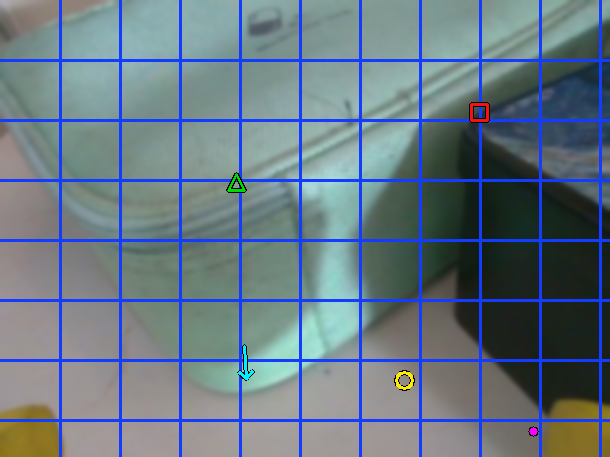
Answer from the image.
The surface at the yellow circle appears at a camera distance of 18 cm.
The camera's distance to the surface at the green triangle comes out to 13 cm.
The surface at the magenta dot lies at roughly 16 cm from the camera.
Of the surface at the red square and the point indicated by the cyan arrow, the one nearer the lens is the surface at the red square.
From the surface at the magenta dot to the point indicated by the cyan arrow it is 10 cm.
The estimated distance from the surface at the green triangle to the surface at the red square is 8 cm.
